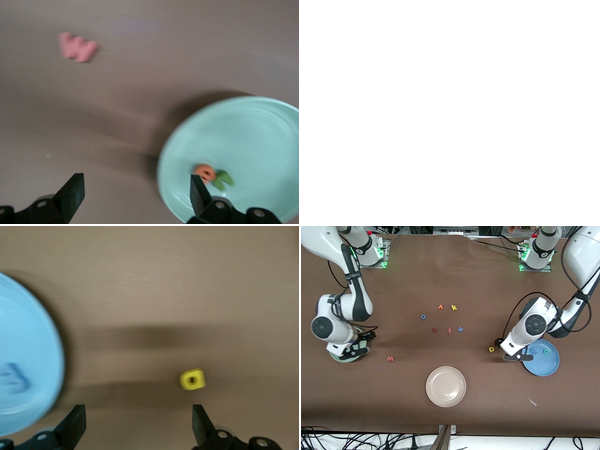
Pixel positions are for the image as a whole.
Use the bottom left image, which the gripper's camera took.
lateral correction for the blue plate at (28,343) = Left
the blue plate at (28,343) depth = 22 cm
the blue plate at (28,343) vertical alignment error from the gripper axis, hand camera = Up: 5 cm
